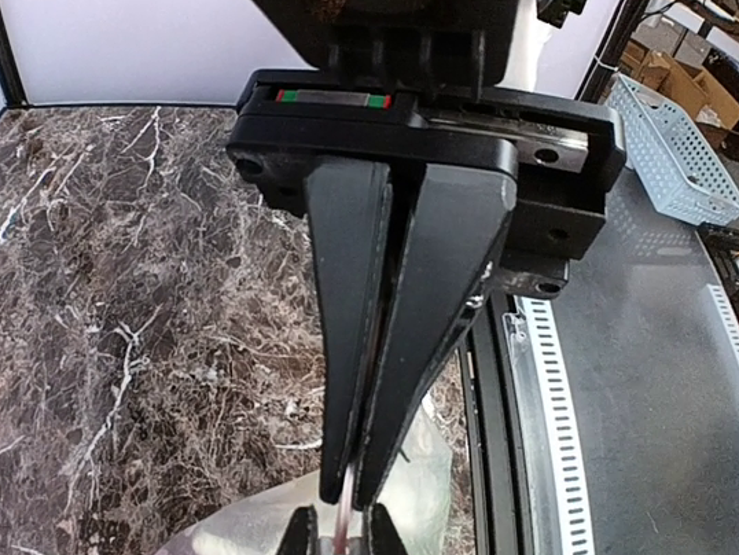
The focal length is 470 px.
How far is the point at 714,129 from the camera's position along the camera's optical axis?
2458 millimetres

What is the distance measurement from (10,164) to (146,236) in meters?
0.287

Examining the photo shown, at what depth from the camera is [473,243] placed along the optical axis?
96 mm

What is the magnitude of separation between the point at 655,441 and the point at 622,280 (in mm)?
224

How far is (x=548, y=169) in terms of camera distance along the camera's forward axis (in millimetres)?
114

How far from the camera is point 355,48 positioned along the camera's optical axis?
0.065 meters

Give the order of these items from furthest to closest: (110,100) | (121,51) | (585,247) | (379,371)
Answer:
(110,100), (121,51), (585,247), (379,371)

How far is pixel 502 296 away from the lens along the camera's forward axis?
531 millimetres

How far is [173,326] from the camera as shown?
1.445 feet

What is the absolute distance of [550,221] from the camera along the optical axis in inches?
4.73

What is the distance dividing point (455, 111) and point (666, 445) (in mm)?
526

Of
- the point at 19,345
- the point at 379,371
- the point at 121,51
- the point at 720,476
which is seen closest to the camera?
the point at 379,371

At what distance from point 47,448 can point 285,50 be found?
24.36 inches

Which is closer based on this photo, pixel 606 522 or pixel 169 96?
pixel 606 522

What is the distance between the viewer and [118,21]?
0.581 meters

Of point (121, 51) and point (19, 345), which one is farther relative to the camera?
point (121, 51)

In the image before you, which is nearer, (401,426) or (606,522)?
(401,426)

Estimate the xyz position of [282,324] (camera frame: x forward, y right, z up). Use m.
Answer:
(0.465, -0.087, -0.047)

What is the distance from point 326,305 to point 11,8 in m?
0.838

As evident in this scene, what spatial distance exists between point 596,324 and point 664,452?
0.580 feet

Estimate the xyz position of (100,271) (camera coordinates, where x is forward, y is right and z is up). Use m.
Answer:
(0.460, -0.294, 0.007)

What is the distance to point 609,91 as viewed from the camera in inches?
29.27

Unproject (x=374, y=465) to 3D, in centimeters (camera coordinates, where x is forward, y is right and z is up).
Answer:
(9.7, 0.1, -4.1)
